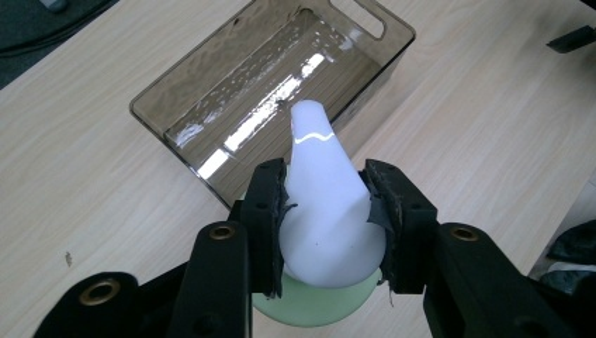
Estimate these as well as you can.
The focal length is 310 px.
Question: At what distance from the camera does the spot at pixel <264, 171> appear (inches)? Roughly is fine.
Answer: Approximately 4 inches

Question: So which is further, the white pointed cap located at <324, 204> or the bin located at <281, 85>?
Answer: The bin

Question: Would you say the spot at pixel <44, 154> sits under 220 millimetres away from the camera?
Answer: No

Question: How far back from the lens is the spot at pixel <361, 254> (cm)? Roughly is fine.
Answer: Approximately 9 centimetres

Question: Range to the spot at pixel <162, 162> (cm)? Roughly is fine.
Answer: Approximately 35 centimetres

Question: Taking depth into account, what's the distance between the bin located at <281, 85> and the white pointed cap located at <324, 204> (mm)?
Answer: Approximately 309 millimetres

